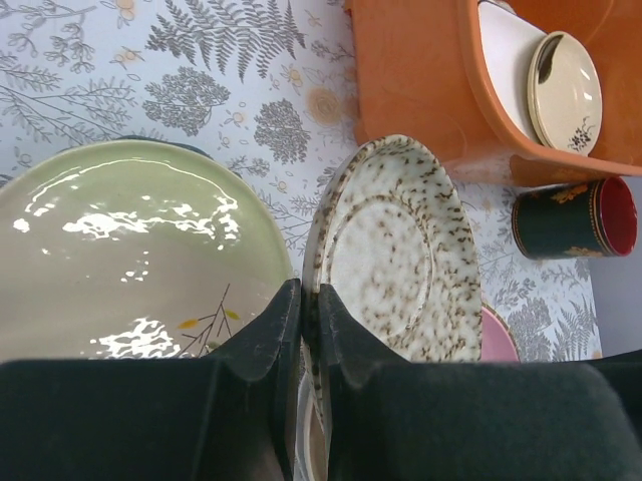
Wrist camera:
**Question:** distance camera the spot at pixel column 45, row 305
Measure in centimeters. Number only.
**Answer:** 22.7

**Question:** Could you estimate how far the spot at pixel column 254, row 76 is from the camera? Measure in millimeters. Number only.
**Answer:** 363

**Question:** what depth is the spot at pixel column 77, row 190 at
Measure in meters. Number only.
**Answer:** 0.236

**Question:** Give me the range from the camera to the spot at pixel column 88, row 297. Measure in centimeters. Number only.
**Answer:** 24.0

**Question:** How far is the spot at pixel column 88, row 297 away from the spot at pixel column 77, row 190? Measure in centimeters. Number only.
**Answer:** 6.5

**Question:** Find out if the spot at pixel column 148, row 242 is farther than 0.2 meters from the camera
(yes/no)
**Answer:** yes

